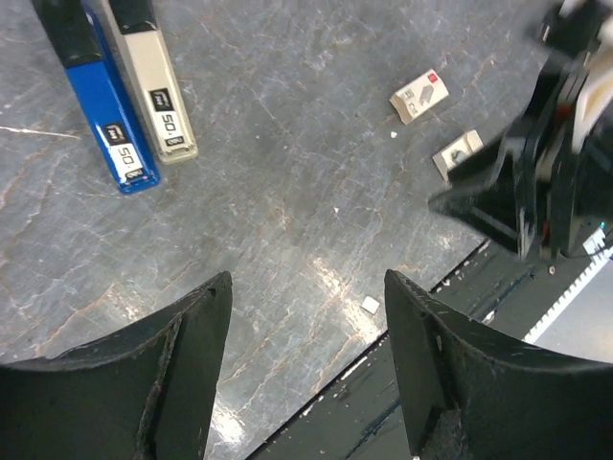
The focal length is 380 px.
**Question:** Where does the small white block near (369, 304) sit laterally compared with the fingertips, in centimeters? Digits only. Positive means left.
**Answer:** -5.7

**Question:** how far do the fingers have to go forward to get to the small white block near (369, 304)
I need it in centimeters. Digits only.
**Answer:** 9.8

